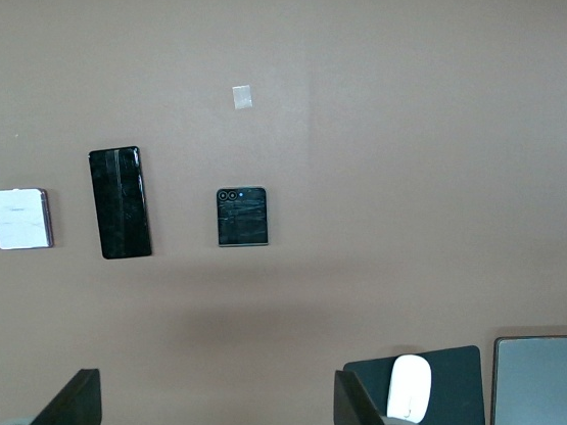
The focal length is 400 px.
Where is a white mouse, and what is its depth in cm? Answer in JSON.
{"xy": [411, 388], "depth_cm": 57.9}
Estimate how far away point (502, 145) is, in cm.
54.7
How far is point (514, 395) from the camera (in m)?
0.589
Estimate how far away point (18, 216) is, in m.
0.567
